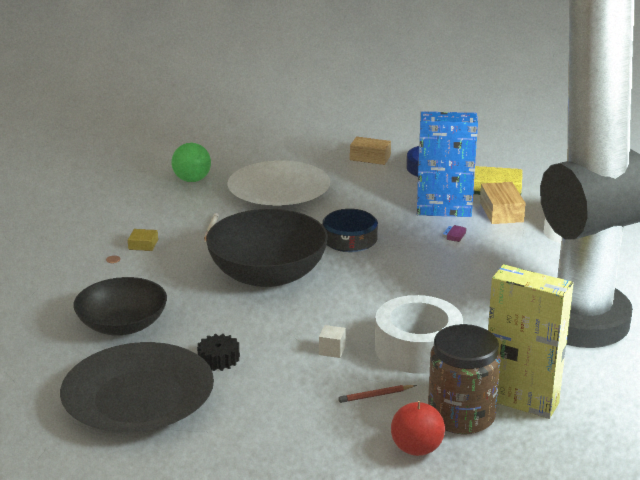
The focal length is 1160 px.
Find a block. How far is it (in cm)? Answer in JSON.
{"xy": [142, 239], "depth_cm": 174.5}
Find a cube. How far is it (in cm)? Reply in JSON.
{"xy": [332, 341], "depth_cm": 149.1}
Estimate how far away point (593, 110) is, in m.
1.40
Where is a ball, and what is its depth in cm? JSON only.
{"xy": [191, 162], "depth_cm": 192.0}
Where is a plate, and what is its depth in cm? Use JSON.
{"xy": [278, 182], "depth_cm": 195.1}
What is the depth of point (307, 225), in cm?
172.3
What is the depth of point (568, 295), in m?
1.32
